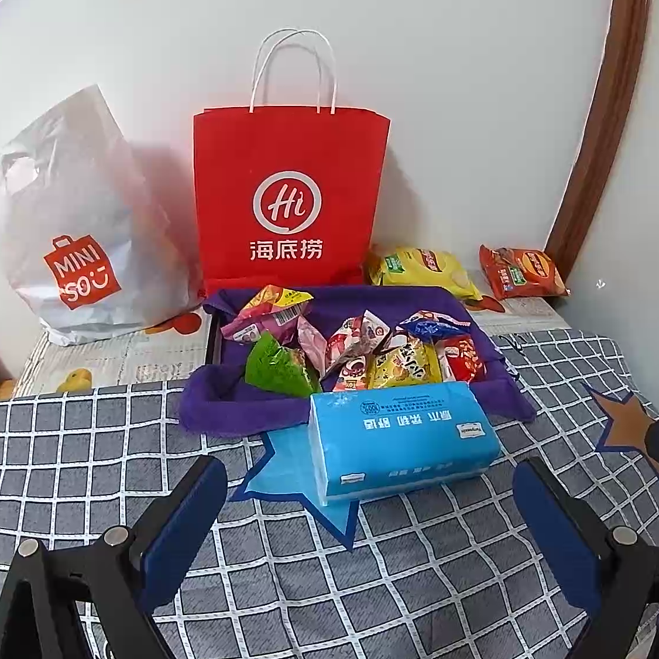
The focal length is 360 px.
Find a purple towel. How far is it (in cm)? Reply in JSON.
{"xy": [218, 405], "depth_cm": 30.8}
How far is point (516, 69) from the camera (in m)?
0.42
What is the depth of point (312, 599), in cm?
22.7
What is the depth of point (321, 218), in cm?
42.9
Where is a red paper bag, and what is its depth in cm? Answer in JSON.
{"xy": [287, 180], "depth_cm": 38.4}
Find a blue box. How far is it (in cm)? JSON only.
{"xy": [384, 442], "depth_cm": 28.2}
